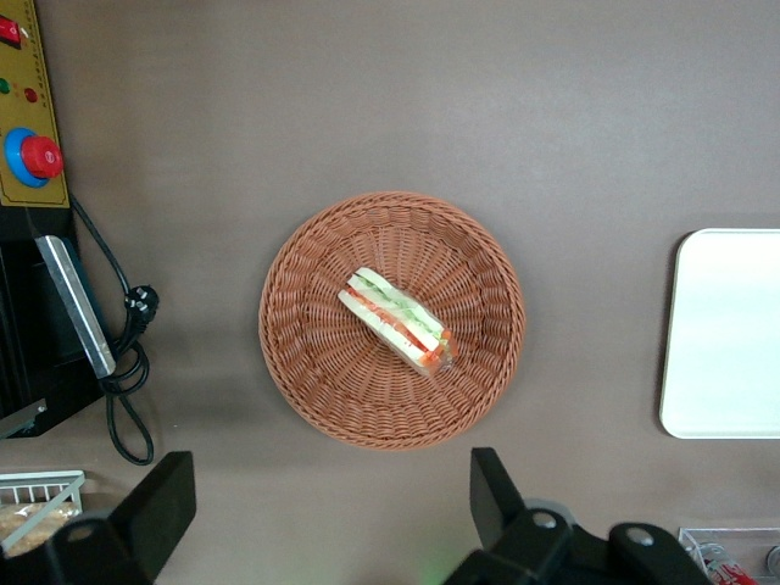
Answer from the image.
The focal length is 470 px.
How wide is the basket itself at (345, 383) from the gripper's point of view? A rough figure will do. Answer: Just about 0.29 m.
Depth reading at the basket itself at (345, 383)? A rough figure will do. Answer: The basket itself at (345, 383) sits about 0.58 m away.
